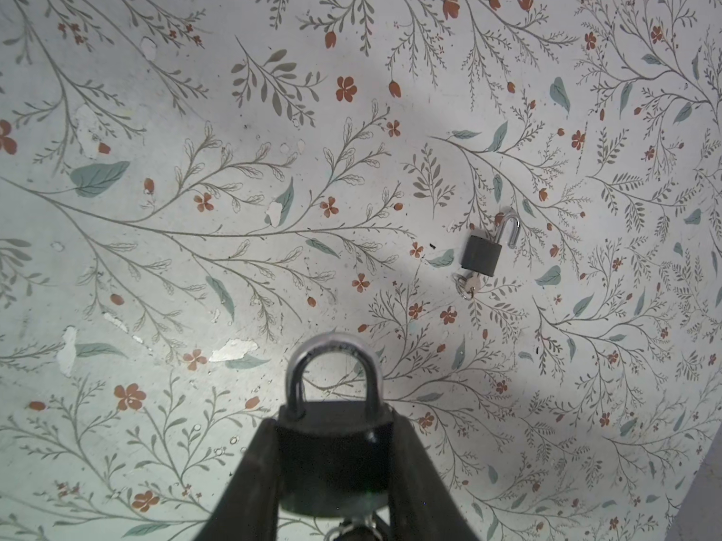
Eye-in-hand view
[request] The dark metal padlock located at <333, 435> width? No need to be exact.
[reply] The real width of the dark metal padlock located at <333, 435> is roughly 0.03 m.
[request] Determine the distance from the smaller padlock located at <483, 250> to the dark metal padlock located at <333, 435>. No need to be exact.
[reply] The smaller padlock located at <483, 250> and the dark metal padlock located at <333, 435> are 0.23 m apart.
